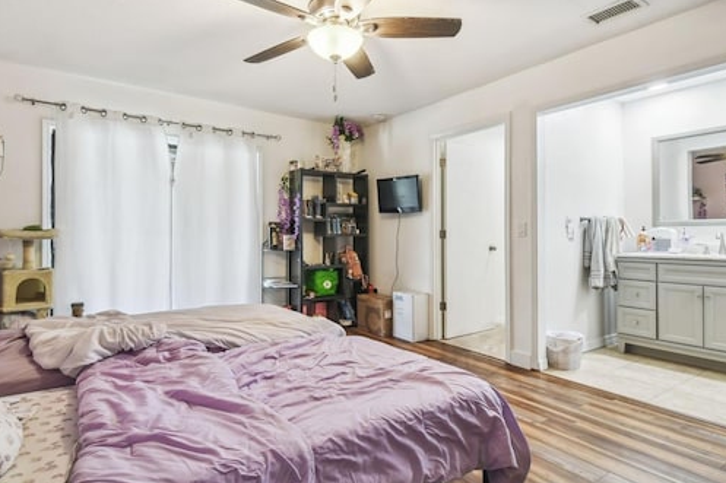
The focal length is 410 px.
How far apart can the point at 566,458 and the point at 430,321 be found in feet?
7.58

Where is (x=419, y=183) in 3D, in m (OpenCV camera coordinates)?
(0.60, -0.63, 4.42)

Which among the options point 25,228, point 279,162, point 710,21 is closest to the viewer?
point 710,21

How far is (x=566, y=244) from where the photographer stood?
157 inches

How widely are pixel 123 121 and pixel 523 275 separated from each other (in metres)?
3.75

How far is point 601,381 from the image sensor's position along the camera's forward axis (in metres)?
3.25

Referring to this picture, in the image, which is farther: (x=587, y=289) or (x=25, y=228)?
(x=587, y=289)

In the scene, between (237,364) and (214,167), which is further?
(214,167)

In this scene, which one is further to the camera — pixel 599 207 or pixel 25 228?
pixel 599 207

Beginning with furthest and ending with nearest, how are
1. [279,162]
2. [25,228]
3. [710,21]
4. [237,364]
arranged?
[279,162], [25,228], [710,21], [237,364]

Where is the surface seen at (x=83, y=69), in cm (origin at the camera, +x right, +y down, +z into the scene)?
(-229, -142, 324)

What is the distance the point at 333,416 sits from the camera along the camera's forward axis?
1276 mm

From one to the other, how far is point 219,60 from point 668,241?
439 centimetres

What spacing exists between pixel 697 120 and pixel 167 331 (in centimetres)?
486

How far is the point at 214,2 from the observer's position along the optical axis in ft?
7.58

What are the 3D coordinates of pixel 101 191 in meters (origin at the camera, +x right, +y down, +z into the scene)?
(-2.29, -0.43, 3.47)

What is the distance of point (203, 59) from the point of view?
3.08 meters

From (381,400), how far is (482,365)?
2.43 meters

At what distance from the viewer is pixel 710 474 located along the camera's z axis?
2018 millimetres

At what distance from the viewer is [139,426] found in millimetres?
1116

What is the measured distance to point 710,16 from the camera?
2.48 m

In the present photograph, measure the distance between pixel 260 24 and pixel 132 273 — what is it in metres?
2.44

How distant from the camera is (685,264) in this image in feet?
11.9
